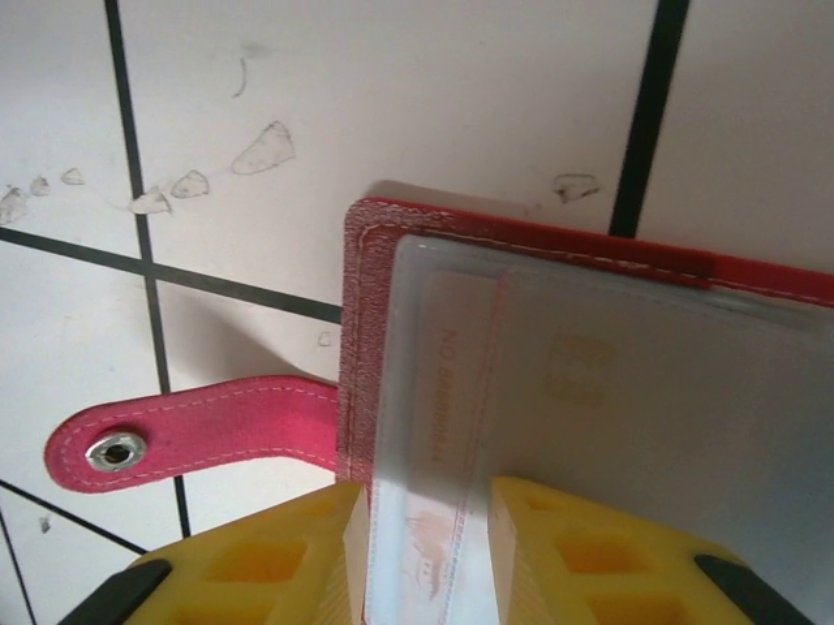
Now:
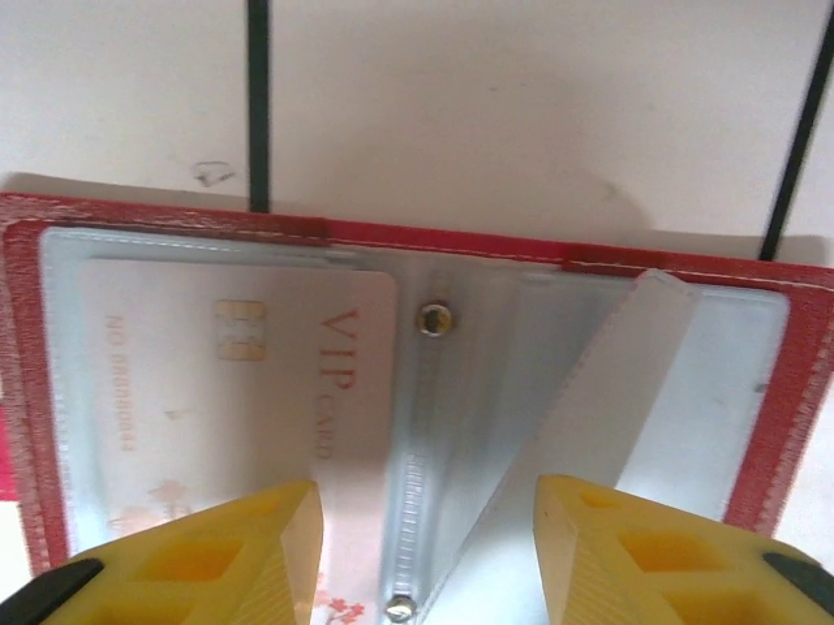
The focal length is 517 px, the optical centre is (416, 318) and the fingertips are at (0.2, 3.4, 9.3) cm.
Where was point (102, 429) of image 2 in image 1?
[418, 434]
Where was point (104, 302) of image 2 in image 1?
[444, 315]
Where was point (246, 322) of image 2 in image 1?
[586, 362]
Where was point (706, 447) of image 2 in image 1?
out of view
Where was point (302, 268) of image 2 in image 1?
[668, 311]
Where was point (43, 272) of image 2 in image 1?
[392, 277]
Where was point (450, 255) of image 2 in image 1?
out of view
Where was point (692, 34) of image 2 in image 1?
out of view
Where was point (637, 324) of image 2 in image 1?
out of view
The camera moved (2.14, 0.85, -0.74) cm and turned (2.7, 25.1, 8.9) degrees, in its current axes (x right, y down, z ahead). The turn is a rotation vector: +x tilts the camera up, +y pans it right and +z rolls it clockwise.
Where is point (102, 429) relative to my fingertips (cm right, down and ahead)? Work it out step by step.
Same point in image 1: (418, 434)
Lens distortion: small
Corrected for the turn = (418, 434) rotated by (-2.7, -25.1, -8.9) degrees = (199, 490)
Shift in x = 199 − 102 = 97 px
Pixels from centre = 199 − 416 = -217 px
Depth = (focal length × move right − pixels from centre × move ahead) / shift = (517 × 2.14 − (-217) × (-0.74)) / 97 = (1106.38 − 160.58) / 97 = 945.8 / 97 = 9.8 cm
Right of the camera = (x − centre x) × depth / focal length = (102 − 416) × 9.8 / 517 = -6.0 cm
Down from the camera = (y − centre y) × depth / focal length = (429 − 318) × 9.8 / 517 = 2.1 cm
From the fingertips = (right, down, depth) − fingertips = (-6.0, 2.1, 9.8) − (0.2, 3.4, 9.3) = (-6.2, -1.3, 0.5) cm
Between the fingers? no
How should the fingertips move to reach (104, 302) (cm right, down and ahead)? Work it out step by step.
Same point in image 1: (444, 315)
Lens distortion: small
Corrected for the turn = (444, 315) rotated by (-2.7, -25.1, -8.9) degrees = (209, 355)
Shift in x = 209 − 104 = 105 px
Pixels from centre = 209 − 416 = -207 px
Depth = (focal length × move right − pixels from centre × move ahead) / shift = (517 × 2.14 − (-207) × (-0.74)) / 105 = (1106.38 − 153.18) / 105 = 953.2 / 105 = 9.1 cm
Right of the camera = (x − centre x) × depth / focal length = (104 − 416) × 9.1 / 517 = -5.5 cm
Down from the camera = (y − centre y) × depth / focal length = (302 − 318) × 9.1 / 517 = -0.3 cm
From the fingertips = (right, down, depth) − fingertips = (-5.5, -0.3, 9.1) − (0.2, 3.4, 9.3) = (-5.7, -3.7, -0.2) cm
Between the fingers? no
